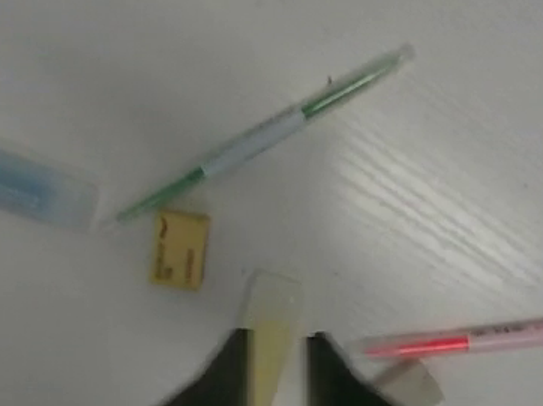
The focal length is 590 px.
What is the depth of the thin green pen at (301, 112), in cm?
25.4
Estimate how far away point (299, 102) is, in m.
0.250
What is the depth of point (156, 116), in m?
0.253
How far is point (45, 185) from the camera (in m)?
0.254
